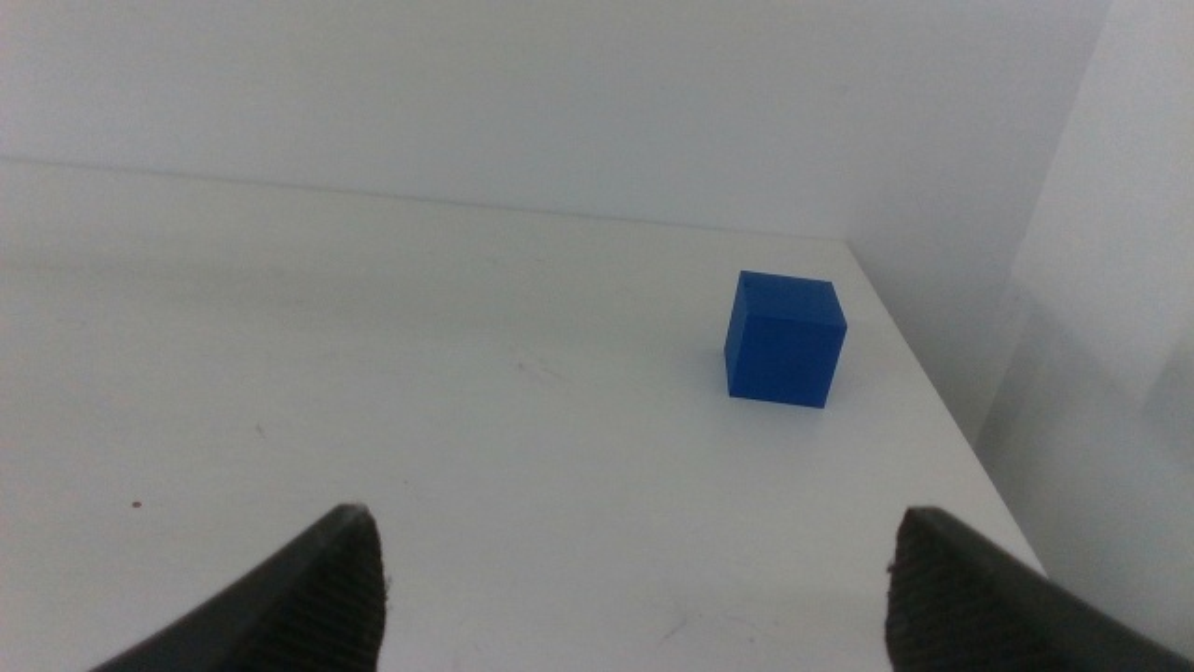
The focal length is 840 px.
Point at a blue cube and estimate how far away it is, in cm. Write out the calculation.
Position in the image: (784, 336)
Edge pixels: (777, 401), (793, 277)
Size in the image = sqrt((793 - 777)^2 + (401 - 277)^2) = 125 px
Physical size: about 6.9 cm
Depth = focal length * physical size / size in the image = 840 * 6.9 / 125 = 46.4 cm
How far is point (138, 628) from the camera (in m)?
0.286
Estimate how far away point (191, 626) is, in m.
0.082
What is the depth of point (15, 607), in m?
0.286
